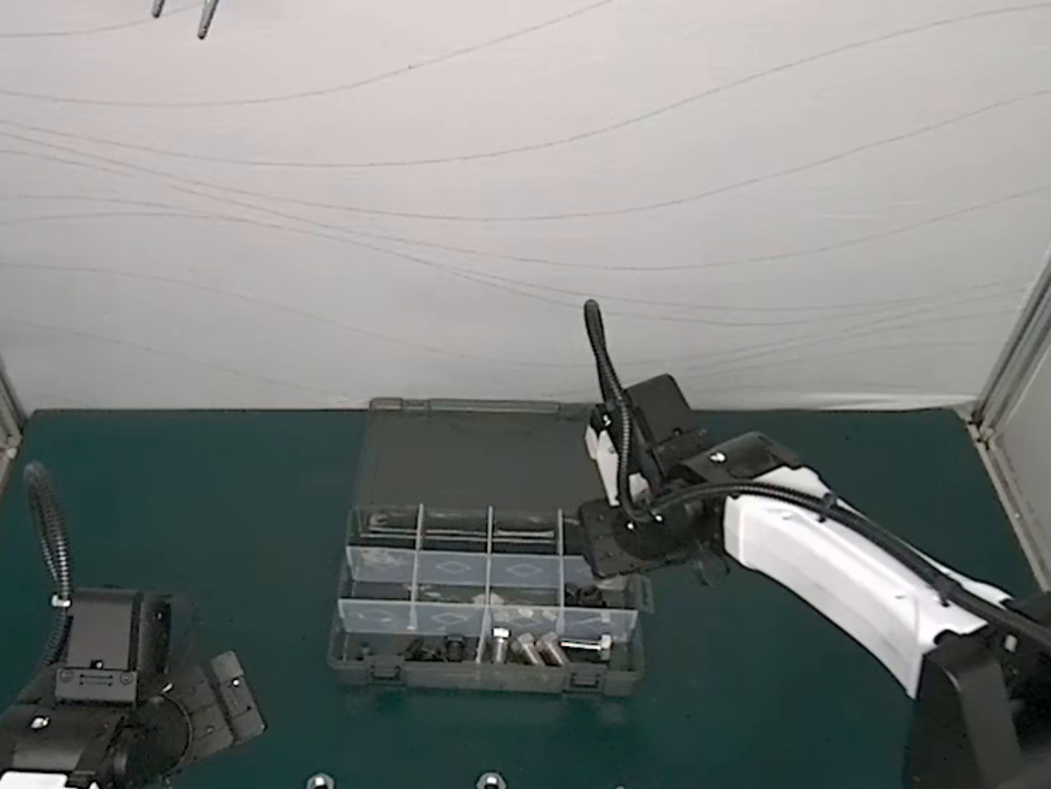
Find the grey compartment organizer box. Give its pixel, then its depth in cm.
(452, 573), 106.1 cm
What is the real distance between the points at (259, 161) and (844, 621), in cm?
70.7
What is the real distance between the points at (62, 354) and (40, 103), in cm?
31.3
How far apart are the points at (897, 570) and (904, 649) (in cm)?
5.1
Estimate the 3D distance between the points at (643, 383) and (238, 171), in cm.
50.4
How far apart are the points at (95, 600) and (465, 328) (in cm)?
64.6
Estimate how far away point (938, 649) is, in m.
0.54
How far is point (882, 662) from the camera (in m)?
0.60
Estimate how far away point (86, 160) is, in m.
1.02
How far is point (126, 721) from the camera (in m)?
0.58
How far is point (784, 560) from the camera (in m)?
0.66
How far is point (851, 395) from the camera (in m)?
1.23
